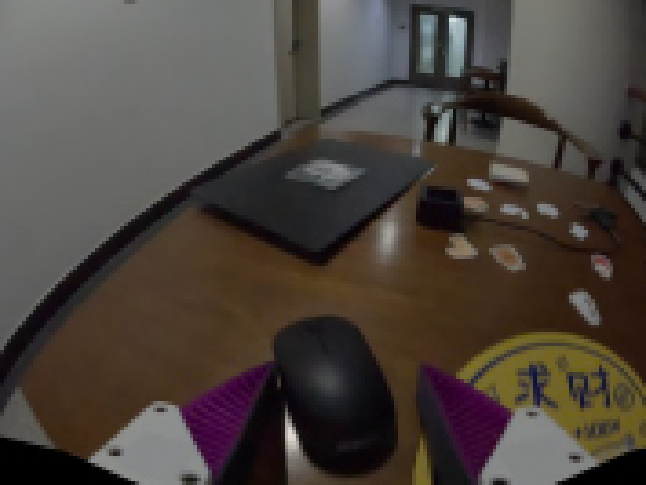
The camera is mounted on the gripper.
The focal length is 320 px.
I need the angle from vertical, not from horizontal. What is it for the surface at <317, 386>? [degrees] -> 70
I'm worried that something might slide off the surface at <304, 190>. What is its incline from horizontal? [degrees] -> 1
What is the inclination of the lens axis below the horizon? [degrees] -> 35
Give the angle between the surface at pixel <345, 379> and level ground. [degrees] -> 12
